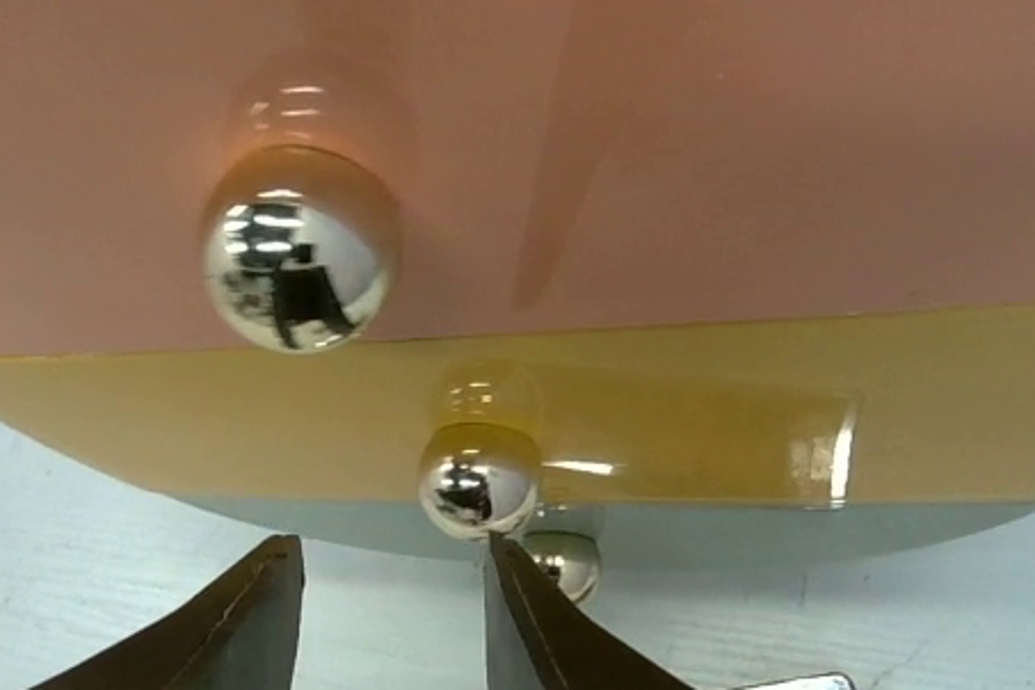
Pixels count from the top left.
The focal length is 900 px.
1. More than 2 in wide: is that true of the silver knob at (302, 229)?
No
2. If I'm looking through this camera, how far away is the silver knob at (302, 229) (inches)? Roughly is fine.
Roughly 4 in
